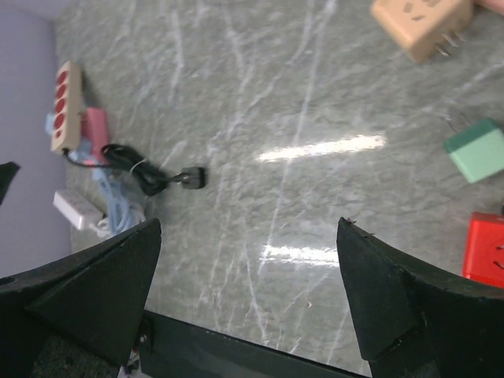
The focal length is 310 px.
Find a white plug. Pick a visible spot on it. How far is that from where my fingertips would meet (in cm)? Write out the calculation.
Where the fingertips would meet: pixel (247, 226), depth: about 14.9 cm
White plug: pixel (81, 213), depth: about 64.8 cm
Forward = object depth - fingertip depth = 64.8 - 14.9 = 49.9 cm
Right of the fingertips: about -36.8 cm
Down from the fingertips: about 3.5 cm
Total distance = sqrt(forward^2 + right^2 + down^2) = sqrt(49.9^2 + (-36.8)^2 + 3.5^2) = 62.1 cm
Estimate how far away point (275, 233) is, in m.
0.418
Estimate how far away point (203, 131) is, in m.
0.489
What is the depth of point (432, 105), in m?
0.301
